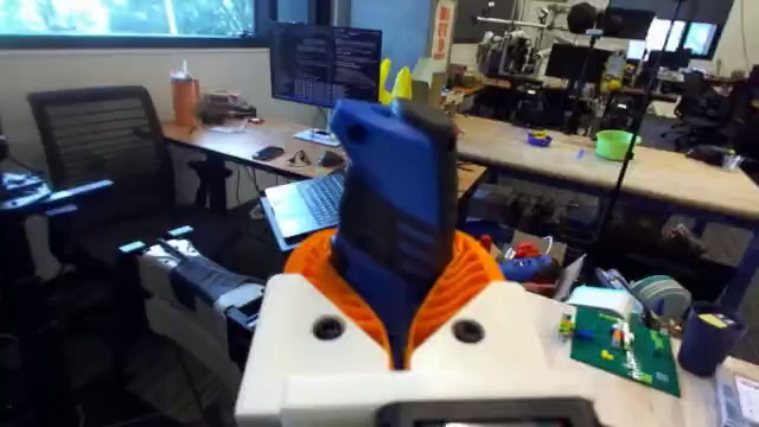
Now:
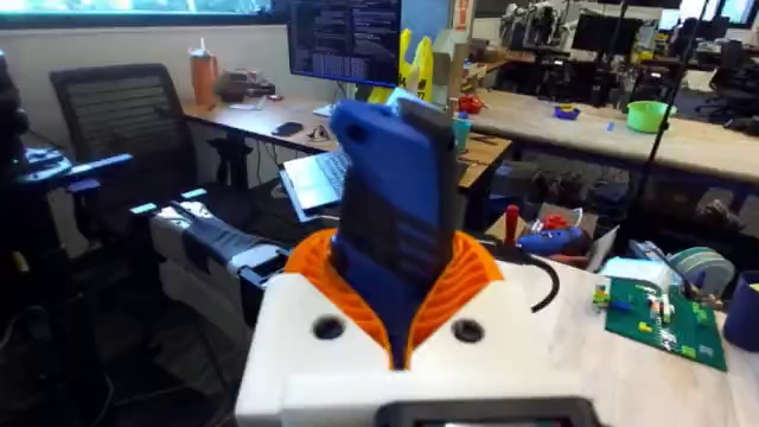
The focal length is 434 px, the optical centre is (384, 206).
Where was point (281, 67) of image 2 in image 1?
[263, 90]
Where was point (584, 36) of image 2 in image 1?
[556, 64]
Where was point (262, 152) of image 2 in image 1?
[242, 175]
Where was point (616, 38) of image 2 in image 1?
[586, 67]
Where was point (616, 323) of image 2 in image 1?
[580, 351]
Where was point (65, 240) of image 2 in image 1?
[40, 266]
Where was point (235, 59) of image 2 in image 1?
[217, 82]
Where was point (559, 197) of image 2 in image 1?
[532, 221]
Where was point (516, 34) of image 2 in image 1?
[492, 61]
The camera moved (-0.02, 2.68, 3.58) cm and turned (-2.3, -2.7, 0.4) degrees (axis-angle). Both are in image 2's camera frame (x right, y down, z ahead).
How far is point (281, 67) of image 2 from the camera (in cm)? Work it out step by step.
In image 1: (263, 90)
Lens distortion: small
Without the rotation = (263, 90) rotated by (2.3, 2.7, -0.4) degrees = (283, 73)
Shift in y = 73 - 67 = 6 px, too small to triangulate
Depth ≈ 269.8 cm
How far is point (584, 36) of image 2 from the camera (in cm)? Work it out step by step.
In image 1: (556, 64)
Lens distortion: small
Without the rotation = (556, 64) rotated by (2.3, 2.7, -0.4) degrees = (582, 40)
Shift in y = 40 - 36 = 4 px, too small to triangulate
Depth ≈ 448.1 cm
